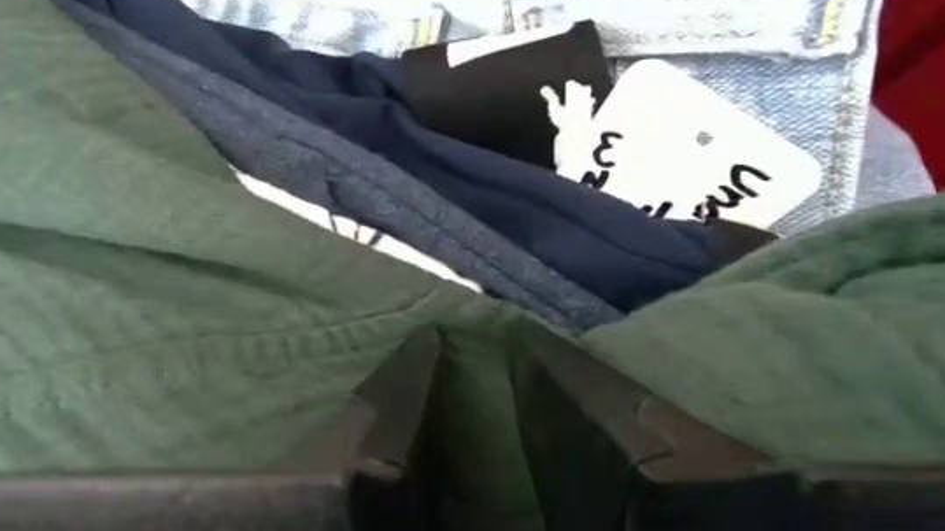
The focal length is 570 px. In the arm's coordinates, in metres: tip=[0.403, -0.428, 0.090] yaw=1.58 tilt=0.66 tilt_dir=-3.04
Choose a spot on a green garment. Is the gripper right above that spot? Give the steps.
Green garment: pixel (474, 304)
Going straight down, the gripper lands at: (474, 360)
Offset right in the picture ≈ 0.000 m
Offset up in the picture ≈ 0.010 m
Picture right, in the arm's axes = (cos(yaw), sin(yaw)) = (cos(1.58), sin(1.58)) = (-0.009, 1.000)
Picture up, in the arm's axes = (-sin(yaw), cos(yaw)) = (-1.000, -0.009)
Move = offset right × picture right + offset up × picture up = 0.000 × (-0.009, 1.000) + 0.010 × (-1.000, -0.009) = (-0.010, 0.000) m
New position = tip + move = (0.403, -0.428) + (-0.010, 0.000) = (0.393, -0.428) m
Length of the move = √((-0.010)² + 0.000²) = 0.010 m
Lined up (within 0.02 m)? 0.010 < 0.02, so yes
